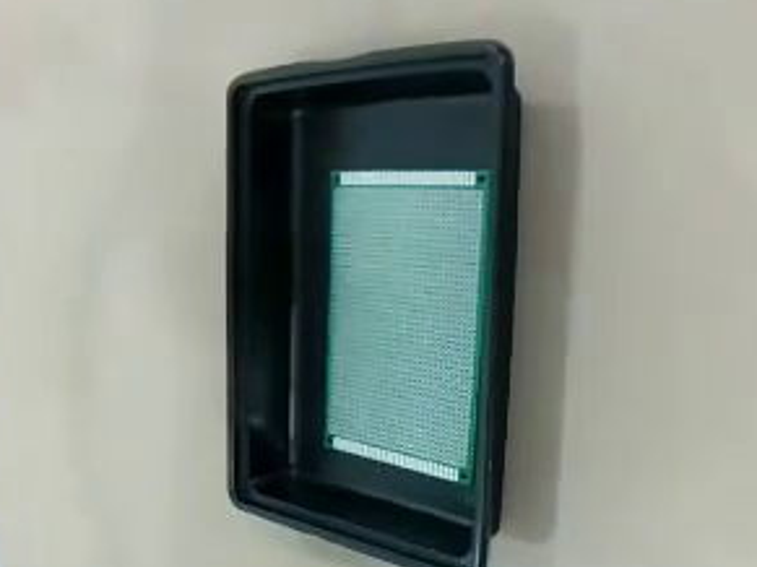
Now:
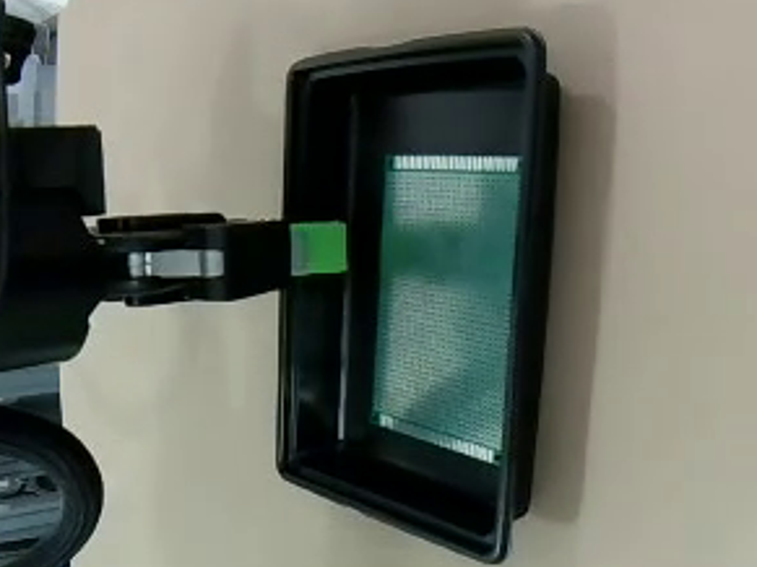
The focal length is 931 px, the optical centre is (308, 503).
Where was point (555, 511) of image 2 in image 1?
[529, 529]
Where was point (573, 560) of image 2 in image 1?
out of view
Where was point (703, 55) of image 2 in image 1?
[669, 63]
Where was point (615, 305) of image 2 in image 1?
[584, 316]
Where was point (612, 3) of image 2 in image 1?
[572, 12]
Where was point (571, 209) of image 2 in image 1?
[534, 221]
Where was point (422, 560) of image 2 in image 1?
out of view
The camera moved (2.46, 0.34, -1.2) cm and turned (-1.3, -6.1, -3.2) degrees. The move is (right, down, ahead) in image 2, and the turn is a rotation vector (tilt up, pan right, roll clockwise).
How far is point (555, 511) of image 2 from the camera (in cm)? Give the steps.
Same point in image 1: (529, 529)
Lens distortion: small
Without the rotation = (529, 529) rotated by (1.3, 6.1, 3.2) degrees = (635, 524)
Parallax in x = 635 - 555 = 80 px
Pixels from centre = 635 - 308 = 327 px
Depth = (focal length * move right - pixels from centre * move ahead) / parallax = (931 * 2.46 - 327 * (-1.2)) / 80 = (2290.26 - (-392.4)) / 80 = 2682.66 / 80 = 33.5 cm
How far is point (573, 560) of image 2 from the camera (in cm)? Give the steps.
Same point in image 1: out of view, so can't triangulate
Estimated depth ~ 34.1 cm
